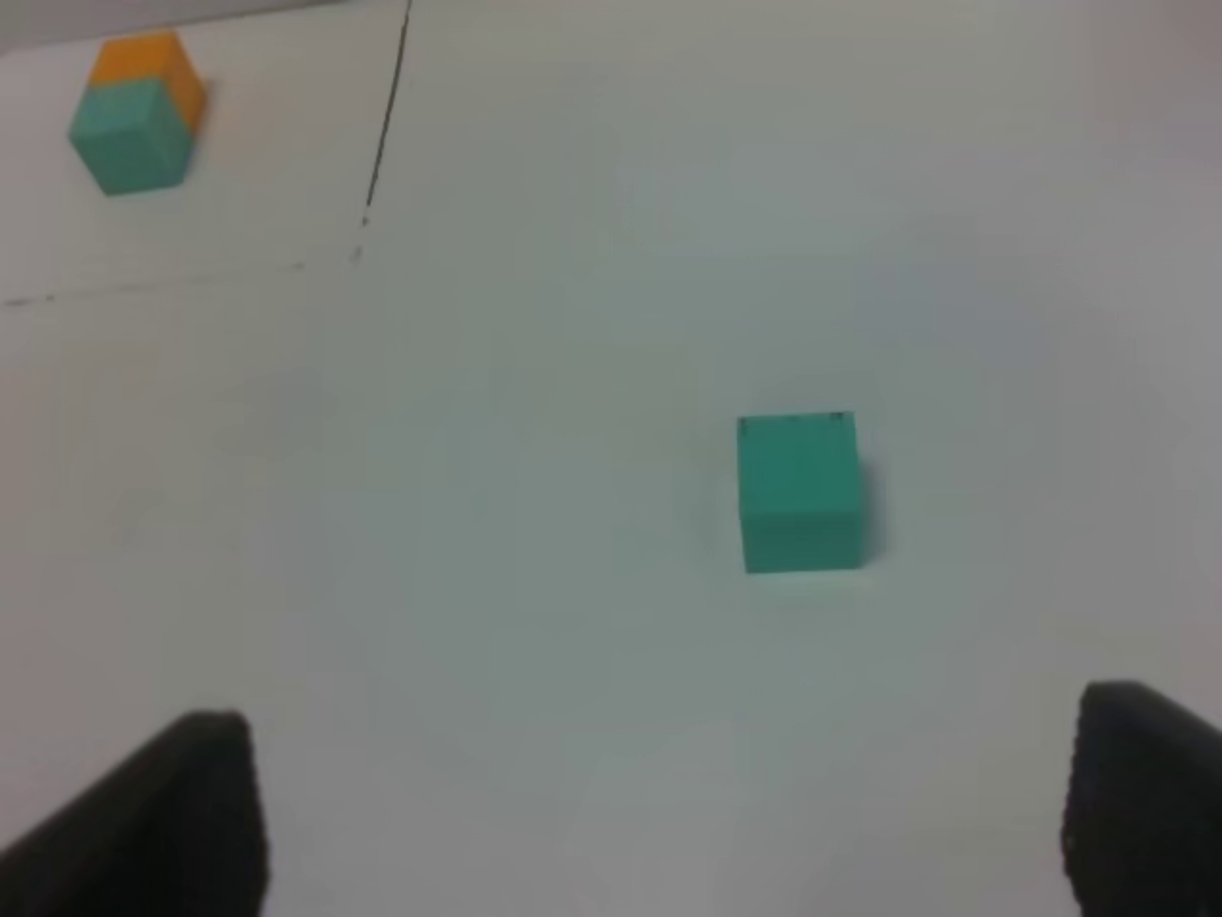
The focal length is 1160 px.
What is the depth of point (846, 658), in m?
0.382
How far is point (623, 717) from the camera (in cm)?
37.8
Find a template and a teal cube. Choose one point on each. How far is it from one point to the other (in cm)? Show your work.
Template: pixel (134, 113), depth ≈ 56.2 cm
Teal cube: pixel (800, 490), depth ≈ 38.2 cm
Gap in the image plane ≈ 34.0 cm
Depth gap = 56.2 − 38.2 = 18.0 cm
Straight-line distance = √(gap in the image plane² + depth gap²) = √(34.0² + 18.0²) = 38.5 cm
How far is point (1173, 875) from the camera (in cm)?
9.9
